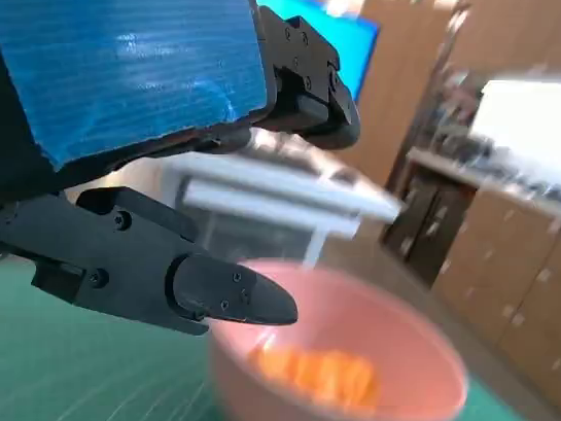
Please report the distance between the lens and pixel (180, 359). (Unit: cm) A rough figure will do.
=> Approx. 35cm.
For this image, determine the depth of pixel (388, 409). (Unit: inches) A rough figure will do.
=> Approx. 12in.
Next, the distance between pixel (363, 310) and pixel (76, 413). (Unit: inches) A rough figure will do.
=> Approx. 9in.
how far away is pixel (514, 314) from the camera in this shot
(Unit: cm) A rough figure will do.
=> Approx. 207cm.
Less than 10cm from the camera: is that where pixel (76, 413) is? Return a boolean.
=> False
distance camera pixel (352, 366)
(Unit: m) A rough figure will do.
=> Approx. 0.30m.
